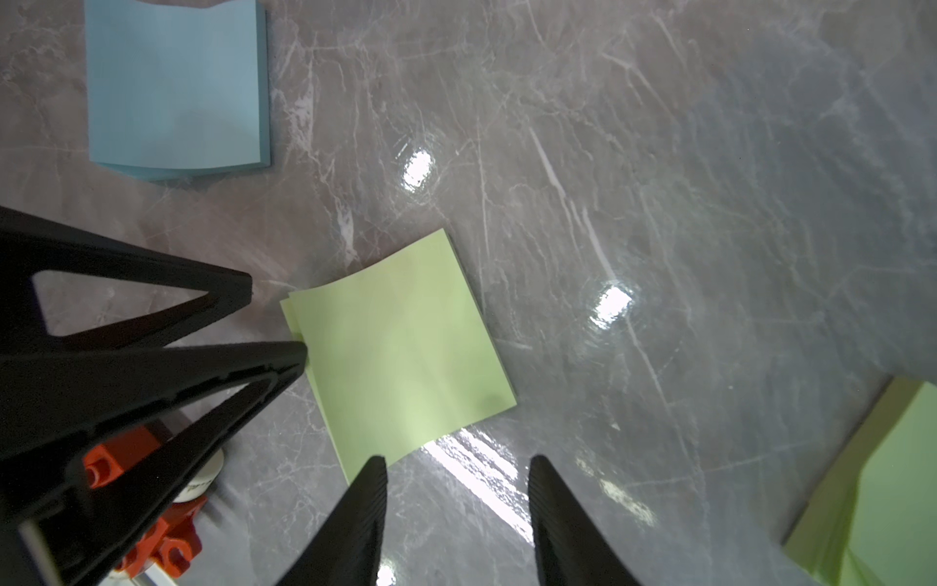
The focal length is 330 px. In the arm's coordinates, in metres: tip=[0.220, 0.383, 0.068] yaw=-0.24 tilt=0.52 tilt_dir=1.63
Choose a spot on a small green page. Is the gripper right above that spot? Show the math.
Small green page: pixel (405, 371)
Spot straight below the gripper: (479, 413)
Error right in the picture ~ -0.034 m
Error up in the picture ~ 0.016 m
Picture right, in the arm's axes = (cos(yaw), sin(yaw)) = (cos(-0.24), sin(-0.24)) = (0.971, -0.238)
Picture up, in the arm's axes = (-sin(yaw), cos(yaw)) = (0.238, 0.971)
Move = error right * picture right + error up * picture up = -0.034 * (0.971, -0.238) + 0.016 * (0.238, 0.971) = (-0.029, 0.024) m
New position = tip + move = (0.220, 0.383) + (-0.029, 0.024) = (0.191, 0.407) m
Length of the move = sqrt((-0.029)**2 + 0.024**2) = 0.038 m
Lined up (within 0.02 m)? 0.038 >= 0.02, so no
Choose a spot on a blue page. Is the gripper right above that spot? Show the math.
Blue page: pixel (177, 62)
Spot straight below the gripper: (479, 413)
Error right in the picture ~ -0.150 m
Error up in the picture ~ 0.156 m
Picture right, in the arm's axes = (cos(yaw), sin(yaw)) = (cos(-0.24), sin(-0.24)) = (0.971, -0.238)
Picture up, in the arm's axes = (-sin(yaw), cos(yaw)) = (0.238, 0.971)
Move = error right * picture right + error up * picture up = -0.150 * (0.971, -0.238) + 0.156 * (0.238, 0.971) = (-0.109, 0.187) m
New position = tip + move = (0.220, 0.383) + (-0.109, 0.187) = (0.111, 0.570) m
Length of the move = sqrt((-0.109)**2 + 0.187**2) = 0.216 m
Lined up (within 0.02 m)? 0.216 >= 0.02, so no
